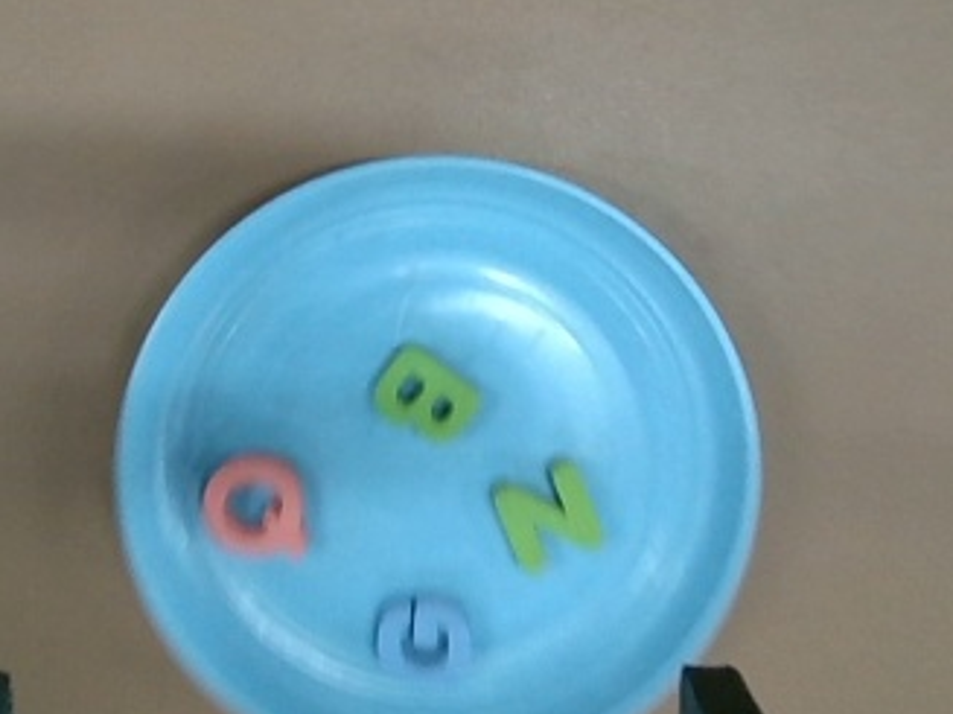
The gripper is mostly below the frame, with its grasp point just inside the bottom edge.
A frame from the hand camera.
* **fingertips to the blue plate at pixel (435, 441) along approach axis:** 204 millimeters.
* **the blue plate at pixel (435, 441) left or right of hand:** Right.
